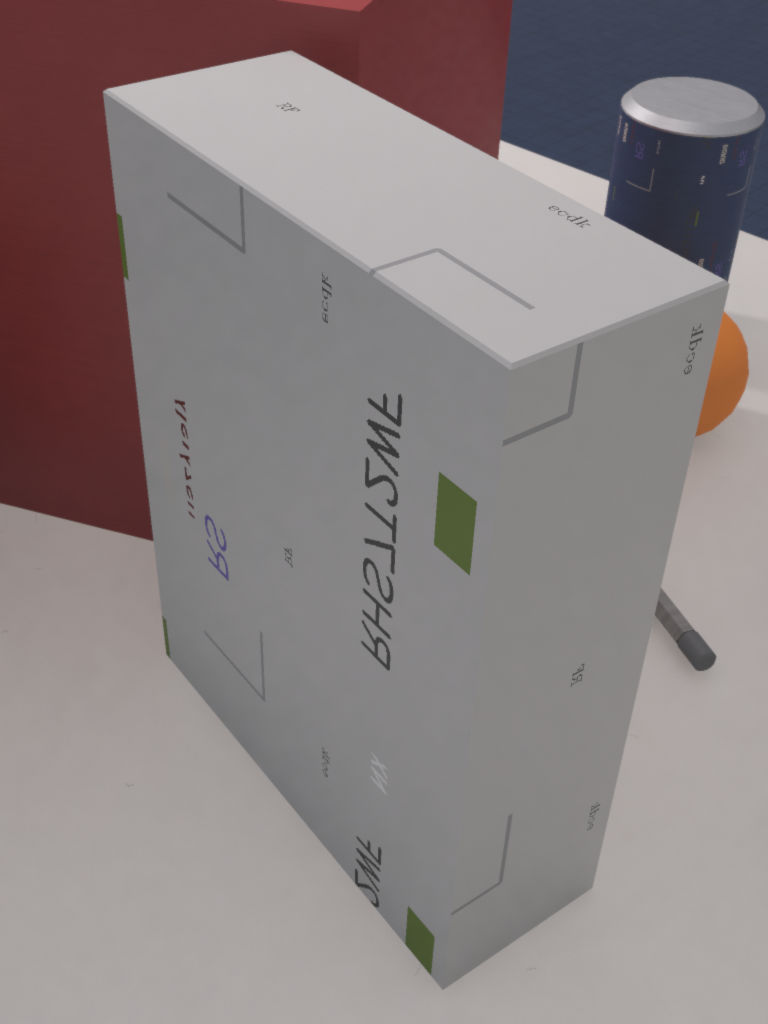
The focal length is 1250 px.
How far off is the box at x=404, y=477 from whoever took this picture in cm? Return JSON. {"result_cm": 27.0}
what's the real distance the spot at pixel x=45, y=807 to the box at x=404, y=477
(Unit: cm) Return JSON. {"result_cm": 20.3}
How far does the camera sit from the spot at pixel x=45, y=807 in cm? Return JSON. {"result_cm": 40.3}
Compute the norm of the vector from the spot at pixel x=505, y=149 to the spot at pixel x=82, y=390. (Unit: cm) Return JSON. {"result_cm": 45.6}
